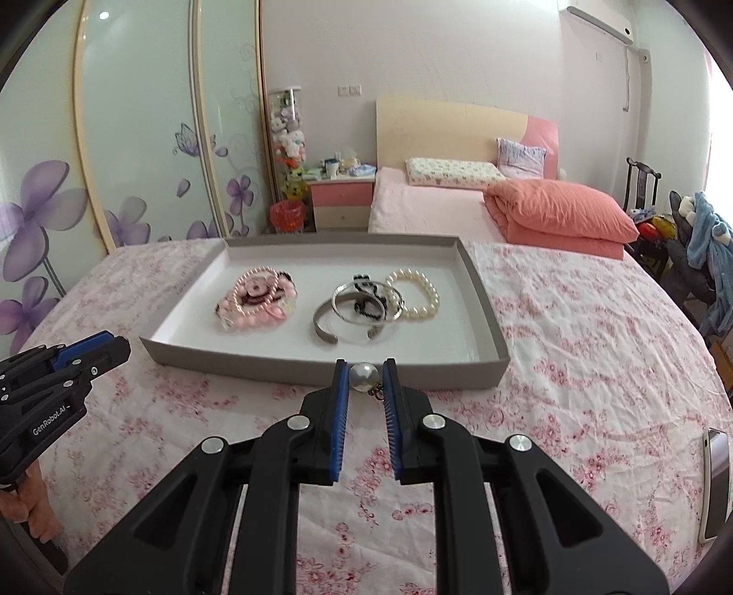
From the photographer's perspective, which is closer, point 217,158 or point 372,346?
point 372,346

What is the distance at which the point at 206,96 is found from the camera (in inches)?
43.59

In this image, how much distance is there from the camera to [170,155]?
100.1 cm

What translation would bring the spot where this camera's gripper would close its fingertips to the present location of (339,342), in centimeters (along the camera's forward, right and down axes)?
(12.3, -2.5, 0.4)

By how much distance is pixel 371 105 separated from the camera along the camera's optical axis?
5.827 ft

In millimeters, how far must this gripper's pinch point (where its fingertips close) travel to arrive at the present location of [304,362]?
76

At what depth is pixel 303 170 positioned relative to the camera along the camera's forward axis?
6.516ft

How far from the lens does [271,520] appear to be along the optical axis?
4.0cm

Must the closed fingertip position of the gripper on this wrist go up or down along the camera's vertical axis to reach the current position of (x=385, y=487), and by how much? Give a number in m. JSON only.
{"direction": "down", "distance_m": 0.083}

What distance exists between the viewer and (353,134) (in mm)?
1931

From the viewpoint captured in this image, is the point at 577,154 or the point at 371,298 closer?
the point at 371,298

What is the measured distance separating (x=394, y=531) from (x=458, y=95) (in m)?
2.361

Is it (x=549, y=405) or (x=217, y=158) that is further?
(x=217, y=158)

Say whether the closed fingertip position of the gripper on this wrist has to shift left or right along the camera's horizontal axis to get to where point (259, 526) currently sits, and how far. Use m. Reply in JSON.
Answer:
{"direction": "left", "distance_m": 0.022}

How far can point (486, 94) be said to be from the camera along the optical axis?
63.16 inches

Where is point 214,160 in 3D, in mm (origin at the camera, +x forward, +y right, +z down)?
(1337, -882, -797)

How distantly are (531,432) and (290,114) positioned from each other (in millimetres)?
2190

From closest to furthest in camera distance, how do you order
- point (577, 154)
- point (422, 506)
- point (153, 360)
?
point (422, 506)
point (153, 360)
point (577, 154)

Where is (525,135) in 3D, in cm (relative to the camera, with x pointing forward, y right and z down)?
(168.5, 124.6, -127.0)

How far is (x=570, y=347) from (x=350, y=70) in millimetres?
2255

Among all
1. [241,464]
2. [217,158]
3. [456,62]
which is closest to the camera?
[241,464]

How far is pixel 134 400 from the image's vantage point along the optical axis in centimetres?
18.8

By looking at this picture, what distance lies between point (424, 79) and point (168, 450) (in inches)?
92.26

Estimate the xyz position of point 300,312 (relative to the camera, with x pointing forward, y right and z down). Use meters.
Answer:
(0.286, -0.067, 0.015)

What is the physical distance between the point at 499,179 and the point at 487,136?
1.685ft

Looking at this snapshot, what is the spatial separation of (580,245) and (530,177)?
1.012 metres

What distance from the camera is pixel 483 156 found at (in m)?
1.847
